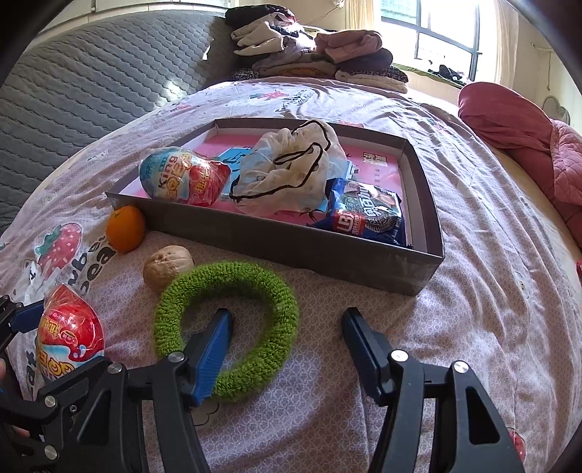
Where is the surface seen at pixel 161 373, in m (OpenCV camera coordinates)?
(-0.046, 0.043, 0.063)

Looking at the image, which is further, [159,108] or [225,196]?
[159,108]

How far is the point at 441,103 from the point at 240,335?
4.576 feet

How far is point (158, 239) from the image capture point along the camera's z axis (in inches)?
6.52

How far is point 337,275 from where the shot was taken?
5.51 inches

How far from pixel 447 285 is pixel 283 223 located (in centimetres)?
12.3

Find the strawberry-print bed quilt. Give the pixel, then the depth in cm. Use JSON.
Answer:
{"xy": [473, 309], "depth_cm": 11.4}

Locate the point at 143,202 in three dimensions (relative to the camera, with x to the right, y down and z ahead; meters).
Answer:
(-0.121, -0.044, 0.154)

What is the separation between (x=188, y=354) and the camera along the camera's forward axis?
78 millimetres

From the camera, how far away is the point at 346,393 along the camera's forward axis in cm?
9.2

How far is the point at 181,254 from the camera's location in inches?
4.78

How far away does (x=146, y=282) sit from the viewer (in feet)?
0.385

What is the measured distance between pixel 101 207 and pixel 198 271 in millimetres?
237

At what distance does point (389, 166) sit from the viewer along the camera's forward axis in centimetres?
23.6

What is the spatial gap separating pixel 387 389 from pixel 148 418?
0.397 feet

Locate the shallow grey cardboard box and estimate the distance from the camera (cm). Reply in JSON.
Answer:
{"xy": [327, 251], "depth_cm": 12.8}

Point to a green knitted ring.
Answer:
[233, 328]

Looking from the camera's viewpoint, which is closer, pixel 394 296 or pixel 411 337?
pixel 411 337

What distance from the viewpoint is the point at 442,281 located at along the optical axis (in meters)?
0.132

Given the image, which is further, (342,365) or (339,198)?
(339,198)
